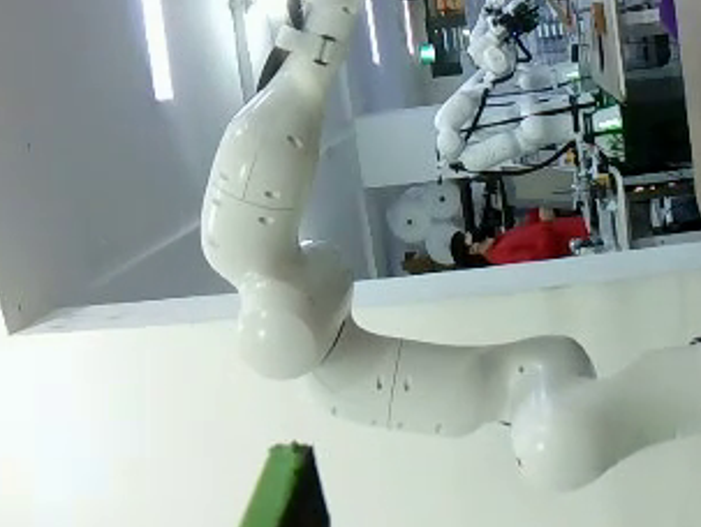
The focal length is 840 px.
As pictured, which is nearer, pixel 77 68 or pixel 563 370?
pixel 563 370

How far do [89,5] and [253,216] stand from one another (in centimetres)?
200.5

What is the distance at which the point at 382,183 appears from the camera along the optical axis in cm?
515.9

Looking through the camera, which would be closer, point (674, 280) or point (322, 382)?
point (322, 382)

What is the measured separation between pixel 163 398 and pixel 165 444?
0.412ft

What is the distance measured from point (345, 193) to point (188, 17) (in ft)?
6.288

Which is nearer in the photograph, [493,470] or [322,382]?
[322,382]

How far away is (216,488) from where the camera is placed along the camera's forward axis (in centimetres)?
202.6

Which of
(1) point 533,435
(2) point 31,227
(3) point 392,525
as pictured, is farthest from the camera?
(2) point 31,227

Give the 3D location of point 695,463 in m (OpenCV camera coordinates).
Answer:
(0.730, 0.449, 1.685)

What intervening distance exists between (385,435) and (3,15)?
1523 millimetres

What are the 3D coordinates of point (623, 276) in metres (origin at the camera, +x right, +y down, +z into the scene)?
(0.551, 0.031, 1.647)

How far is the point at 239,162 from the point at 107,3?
2.091 metres

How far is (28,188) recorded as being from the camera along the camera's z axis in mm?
2266

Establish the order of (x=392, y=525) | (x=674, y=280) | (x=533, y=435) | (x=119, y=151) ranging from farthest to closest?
(x=119, y=151) → (x=392, y=525) → (x=674, y=280) → (x=533, y=435)

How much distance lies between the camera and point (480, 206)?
4915 mm

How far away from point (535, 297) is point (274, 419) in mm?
670

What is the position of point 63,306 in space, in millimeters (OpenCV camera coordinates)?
(-845, 135, 2386)

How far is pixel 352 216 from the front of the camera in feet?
16.538

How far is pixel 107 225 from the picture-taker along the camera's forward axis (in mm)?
2643

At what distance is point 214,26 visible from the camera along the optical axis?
11.270 feet

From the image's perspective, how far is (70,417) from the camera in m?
2.102

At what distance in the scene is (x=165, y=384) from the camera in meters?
1.994
